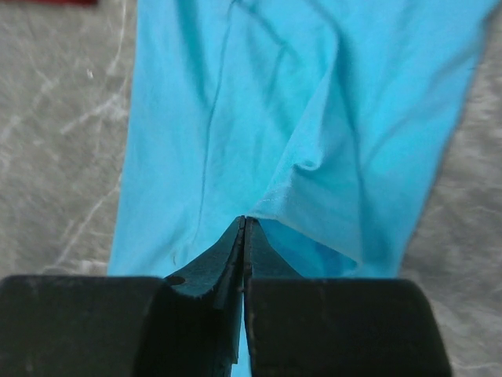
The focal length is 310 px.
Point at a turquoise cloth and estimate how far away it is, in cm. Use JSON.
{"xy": [302, 115], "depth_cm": 18.2}
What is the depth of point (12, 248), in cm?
35.2
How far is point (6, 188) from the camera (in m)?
0.340
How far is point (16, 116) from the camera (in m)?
0.315
